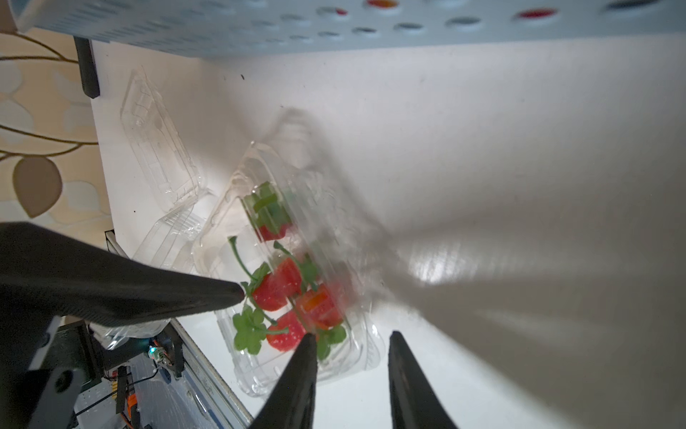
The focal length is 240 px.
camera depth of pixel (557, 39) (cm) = 6.3
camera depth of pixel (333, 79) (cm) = 10.4
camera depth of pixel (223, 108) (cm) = 15.9
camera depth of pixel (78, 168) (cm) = 51.4
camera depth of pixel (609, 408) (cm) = 7.3
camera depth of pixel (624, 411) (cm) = 7.1
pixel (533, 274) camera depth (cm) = 7.8
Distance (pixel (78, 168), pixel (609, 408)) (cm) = 79.8
